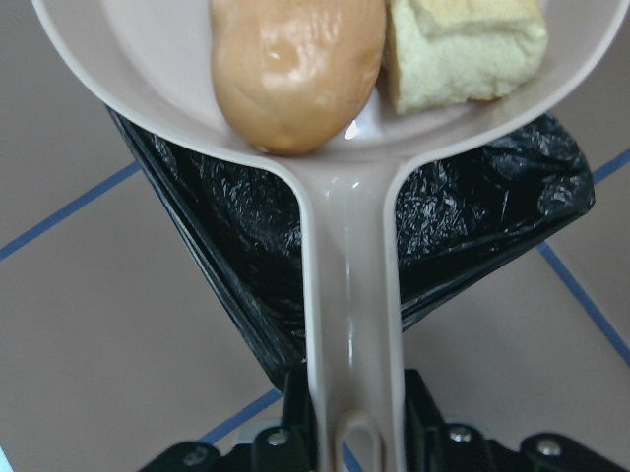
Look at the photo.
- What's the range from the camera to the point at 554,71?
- about 163 mm
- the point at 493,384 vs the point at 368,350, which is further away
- the point at 493,384
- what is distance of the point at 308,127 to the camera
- about 166 mm
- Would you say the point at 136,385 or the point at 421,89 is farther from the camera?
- the point at 136,385
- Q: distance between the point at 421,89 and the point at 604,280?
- about 304 mm
